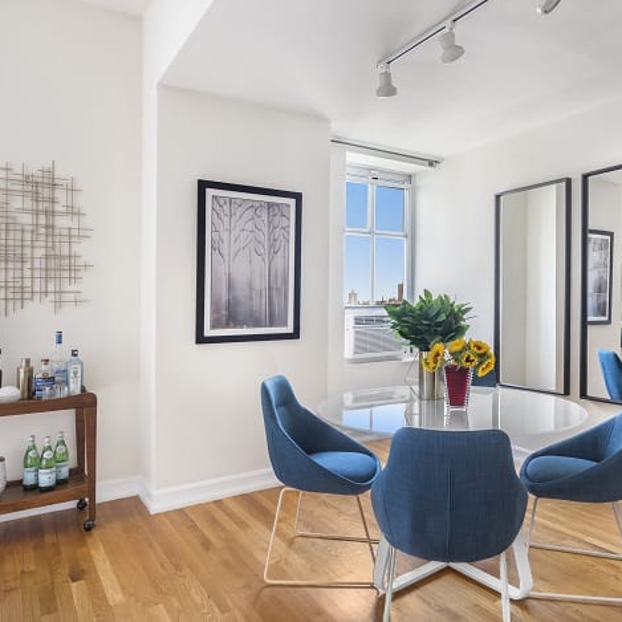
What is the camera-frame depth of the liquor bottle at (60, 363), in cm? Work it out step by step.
Opposite edges: (59, 330), (59, 396)
Physical size across the view ≈ 37.1 cm
Apparent size = 396 - 330 = 66 px
Focal length ≈ 550 px
Depth = focal length × physical size / apparent size = 550 × 37.1 / 66 = 309.2 cm
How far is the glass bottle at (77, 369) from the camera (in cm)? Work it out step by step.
Opposite edges: (74, 348), (77, 394)
Physical size across the view ≈ 25.4 cm
Apparent size = √((77 - 74)² + (394 - 348)²) = 46 px
Depth = focal length × physical size / apparent size = 550 × 25.4 / 46 = 303.7 cm
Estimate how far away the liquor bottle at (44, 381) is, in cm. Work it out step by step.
Opposite edges: (45, 358), (44, 398)
Physical size across the view ≈ 21.8 cm
Apparent size = √((45 - 44)² + (398 - 358)²) = 40 px
Depth = focal length × physical size / apparent size = 550 × 21.8 / 40 = 299.8 cm
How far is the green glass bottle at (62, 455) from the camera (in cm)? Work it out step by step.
Opposite edges: (60, 431), (64, 483)
Physical size across the view ≈ 28.4 cm
Apparent size = √((64 - 60)² + (483 - 431)²) = 52 px
Depth = focal length × physical size / apparent size = 550 × 28.4 / 52 = 300.4 cm
